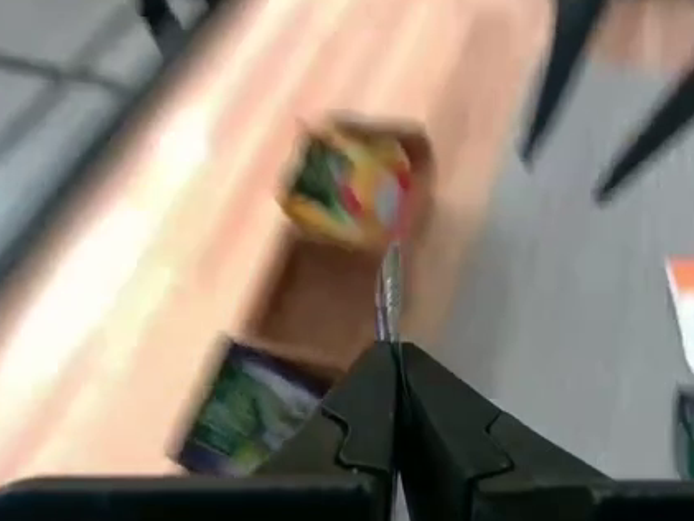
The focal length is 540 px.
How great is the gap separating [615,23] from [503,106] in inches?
5.87

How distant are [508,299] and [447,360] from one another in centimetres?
5.8

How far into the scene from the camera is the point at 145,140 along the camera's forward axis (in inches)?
18.09

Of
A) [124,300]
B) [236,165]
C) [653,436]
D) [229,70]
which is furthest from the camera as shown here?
[229,70]

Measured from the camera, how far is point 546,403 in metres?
0.294

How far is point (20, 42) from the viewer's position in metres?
2.270

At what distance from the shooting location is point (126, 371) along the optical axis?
337 millimetres

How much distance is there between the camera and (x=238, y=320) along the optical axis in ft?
1.146

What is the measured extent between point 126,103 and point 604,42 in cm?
41.9

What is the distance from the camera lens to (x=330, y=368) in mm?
278

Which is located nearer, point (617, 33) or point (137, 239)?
point (137, 239)

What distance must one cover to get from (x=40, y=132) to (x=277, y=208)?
190.5cm

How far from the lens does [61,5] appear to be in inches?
94.55

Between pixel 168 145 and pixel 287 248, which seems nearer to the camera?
pixel 287 248

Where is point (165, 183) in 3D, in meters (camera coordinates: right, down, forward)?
(-0.144, -0.061, 0.428)

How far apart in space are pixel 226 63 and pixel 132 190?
16.3 cm

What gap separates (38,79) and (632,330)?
2389mm

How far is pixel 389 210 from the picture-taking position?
33.1 cm

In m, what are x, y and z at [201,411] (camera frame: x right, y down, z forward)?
(-0.071, 0.074, 0.258)

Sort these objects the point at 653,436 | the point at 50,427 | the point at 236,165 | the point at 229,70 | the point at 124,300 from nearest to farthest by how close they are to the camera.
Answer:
the point at 653,436
the point at 50,427
the point at 124,300
the point at 236,165
the point at 229,70

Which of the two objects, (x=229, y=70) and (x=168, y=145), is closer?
(x=168, y=145)

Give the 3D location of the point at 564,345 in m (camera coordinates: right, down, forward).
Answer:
(0.129, 0.050, 0.313)

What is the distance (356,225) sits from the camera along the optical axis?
0.319 m
